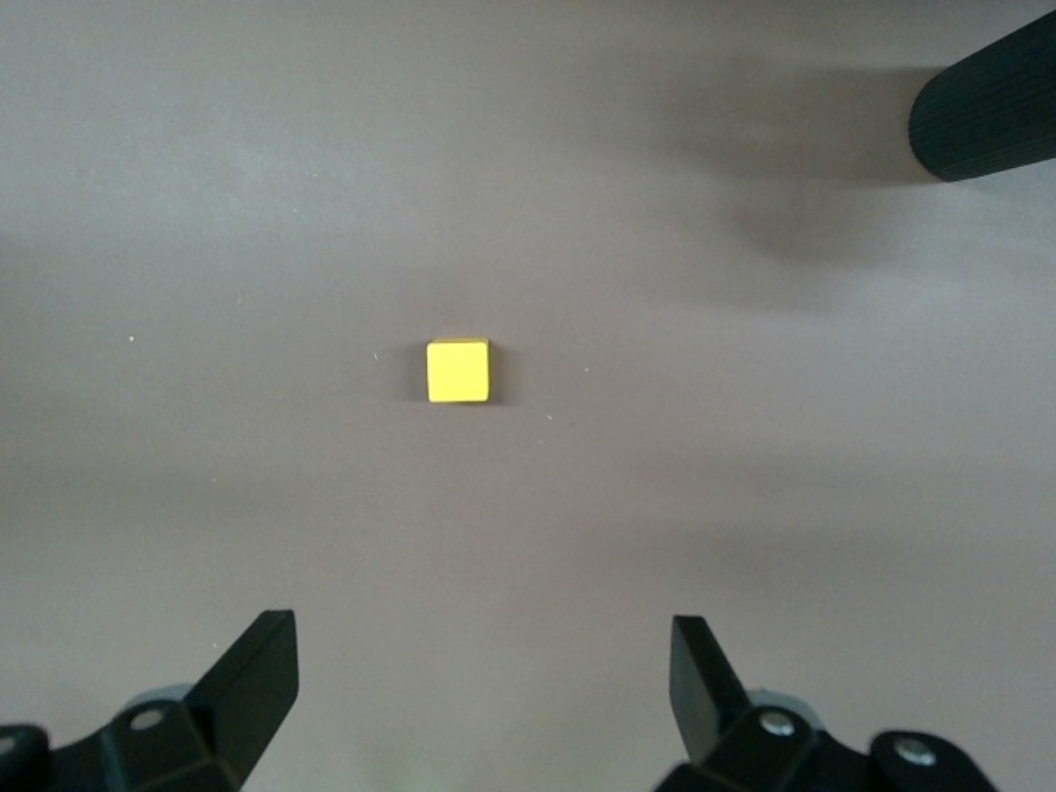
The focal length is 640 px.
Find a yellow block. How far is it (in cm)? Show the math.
Position in the image: (456, 362)
Edge pixels: (458, 339), (458, 401)
Size in the image = 401 - 339 = 62 px
Physical size ≈ 5.2 cm
Depth = focal length × physical size / size in the image = 640 × 5.2 / 62 = 53.7 cm
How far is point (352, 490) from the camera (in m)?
0.603
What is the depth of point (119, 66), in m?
0.537
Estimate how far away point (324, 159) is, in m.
0.551
